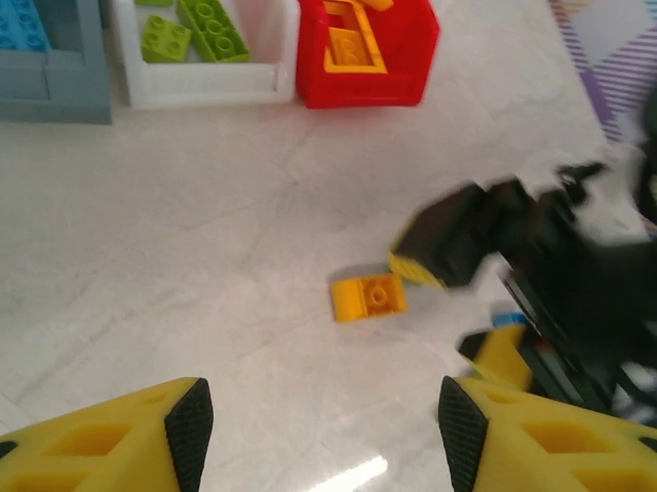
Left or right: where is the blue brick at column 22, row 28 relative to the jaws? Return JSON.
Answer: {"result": "left"}
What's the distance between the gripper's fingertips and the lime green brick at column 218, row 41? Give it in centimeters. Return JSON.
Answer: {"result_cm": 30.9}
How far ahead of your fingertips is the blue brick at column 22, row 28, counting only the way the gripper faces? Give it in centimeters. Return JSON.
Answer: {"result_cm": 22.8}
